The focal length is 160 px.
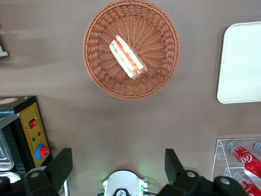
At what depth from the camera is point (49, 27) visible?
504mm

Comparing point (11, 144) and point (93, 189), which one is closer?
point (11, 144)

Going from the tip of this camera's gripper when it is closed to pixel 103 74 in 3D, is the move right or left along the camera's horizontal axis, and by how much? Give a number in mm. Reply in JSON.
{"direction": "left", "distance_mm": 82}

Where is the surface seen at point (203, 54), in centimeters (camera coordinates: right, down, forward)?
(23.9, -15.3, 52.4)

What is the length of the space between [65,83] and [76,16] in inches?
8.92

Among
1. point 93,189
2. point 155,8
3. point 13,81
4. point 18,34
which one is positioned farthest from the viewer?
point 93,189

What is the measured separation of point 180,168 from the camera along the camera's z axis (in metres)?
0.114

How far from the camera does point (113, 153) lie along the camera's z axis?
2.214 ft

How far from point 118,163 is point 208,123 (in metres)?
0.409

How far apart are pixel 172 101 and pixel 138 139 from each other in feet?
0.690

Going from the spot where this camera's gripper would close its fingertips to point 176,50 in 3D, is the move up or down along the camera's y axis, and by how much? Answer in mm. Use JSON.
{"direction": "up", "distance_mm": 199}

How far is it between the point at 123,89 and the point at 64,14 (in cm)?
29.7

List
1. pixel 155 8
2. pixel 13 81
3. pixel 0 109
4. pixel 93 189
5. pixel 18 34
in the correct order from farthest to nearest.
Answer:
pixel 93 189, pixel 13 81, pixel 18 34, pixel 0 109, pixel 155 8

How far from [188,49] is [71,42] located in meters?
0.384

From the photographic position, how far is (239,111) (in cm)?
59.3

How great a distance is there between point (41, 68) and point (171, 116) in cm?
50.5

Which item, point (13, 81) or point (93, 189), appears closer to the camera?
point (13, 81)

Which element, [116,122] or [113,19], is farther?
[116,122]

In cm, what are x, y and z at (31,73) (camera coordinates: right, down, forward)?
(-35.7, -9.3, 55.9)

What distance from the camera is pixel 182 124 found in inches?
24.35

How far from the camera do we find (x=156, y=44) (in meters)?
0.504

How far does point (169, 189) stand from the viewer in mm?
84

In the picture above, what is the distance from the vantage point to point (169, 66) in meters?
0.497

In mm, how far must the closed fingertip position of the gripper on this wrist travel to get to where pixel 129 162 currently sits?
571

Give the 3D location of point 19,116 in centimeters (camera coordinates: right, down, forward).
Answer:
(-35.1, 5.1, 48.9)

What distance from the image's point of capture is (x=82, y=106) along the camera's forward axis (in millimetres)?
600

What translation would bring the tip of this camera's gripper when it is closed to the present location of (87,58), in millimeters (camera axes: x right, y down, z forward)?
(-123, -180, 320)
